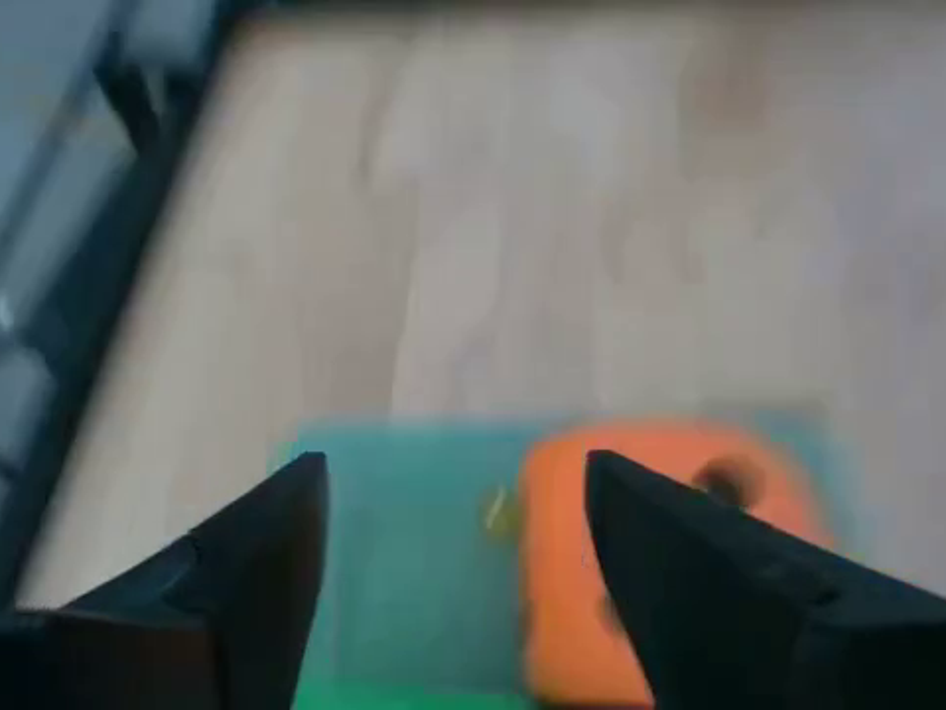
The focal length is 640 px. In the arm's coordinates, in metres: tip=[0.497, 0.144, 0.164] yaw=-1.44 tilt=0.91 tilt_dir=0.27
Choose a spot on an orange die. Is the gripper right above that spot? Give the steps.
Orange die: pixel (566, 572)
Where the gripper would land: (499, 625)
Error right in the image ≈ 0.021 m
Error up in the image ≈ -0.001 m
Image right, in the arm's axes = (cos(yaw), sin(yaw)) = (cos(-1.44), sin(-1.44)) = (0.130, -0.991)
Image up, in the arm's axes = (-sin(yaw), cos(yaw)) = (0.991, 0.130)
Move = error right · image right + error up · image up = 0.021 · (0.130, -0.991) + (-0.001) · (0.991, 0.130) = (0.002, -0.021) m
Goal = tip + move = (0.497, 0.144) + (0.002, -0.021) = (0.499, 0.123) m
Length of the move = √(0.002² + (-0.021)²) = 0.021 m
Lined up (within 0.02 m)? 0.021 ≥ 0.02, so no
